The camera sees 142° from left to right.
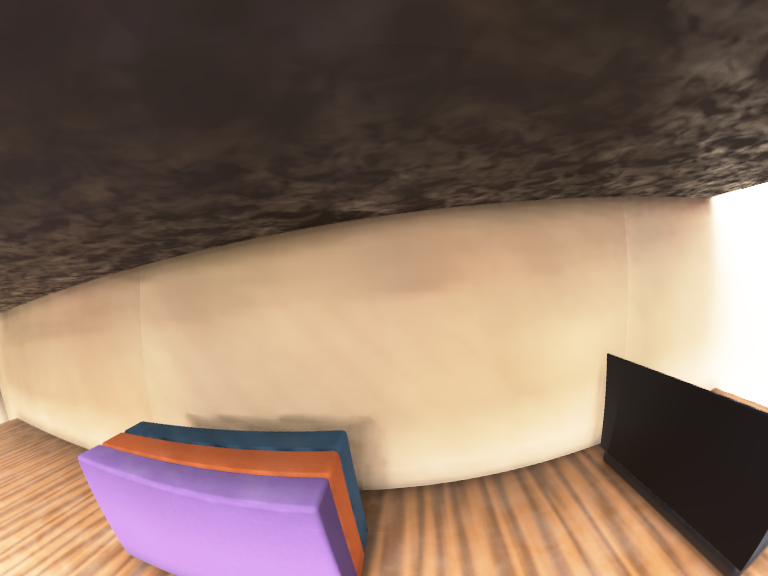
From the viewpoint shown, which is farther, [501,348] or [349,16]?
[501,348]

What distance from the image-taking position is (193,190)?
210mm

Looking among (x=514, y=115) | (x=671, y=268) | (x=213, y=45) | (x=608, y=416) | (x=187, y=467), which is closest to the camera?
(x=213, y=45)

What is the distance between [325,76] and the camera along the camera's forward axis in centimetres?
11.5

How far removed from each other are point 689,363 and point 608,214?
378 mm

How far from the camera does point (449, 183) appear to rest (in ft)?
1.018

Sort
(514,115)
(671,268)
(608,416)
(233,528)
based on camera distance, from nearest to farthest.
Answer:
(514,115), (233,528), (608,416), (671,268)

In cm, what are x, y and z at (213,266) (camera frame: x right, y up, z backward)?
(-27.6, 3.5, -45.1)

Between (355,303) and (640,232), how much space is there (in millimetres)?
506

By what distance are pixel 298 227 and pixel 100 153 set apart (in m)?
0.318

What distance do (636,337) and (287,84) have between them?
59.8cm

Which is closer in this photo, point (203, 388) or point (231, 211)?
point (231, 211)

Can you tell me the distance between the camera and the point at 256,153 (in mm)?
178

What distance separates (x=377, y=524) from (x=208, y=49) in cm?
51.2

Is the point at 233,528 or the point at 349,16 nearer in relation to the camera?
the point at 349,16

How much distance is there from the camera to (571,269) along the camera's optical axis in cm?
42.0

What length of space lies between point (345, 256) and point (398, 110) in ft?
0.971

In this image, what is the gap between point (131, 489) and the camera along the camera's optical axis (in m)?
0.207

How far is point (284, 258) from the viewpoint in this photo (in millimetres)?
444

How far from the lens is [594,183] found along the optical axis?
1.085ft

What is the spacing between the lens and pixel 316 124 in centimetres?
15.8

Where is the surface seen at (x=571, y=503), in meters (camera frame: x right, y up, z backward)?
(0.263, -0.303, -0.306)

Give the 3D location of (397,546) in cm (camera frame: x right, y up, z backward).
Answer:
(1.8, -33.6, -30.6)
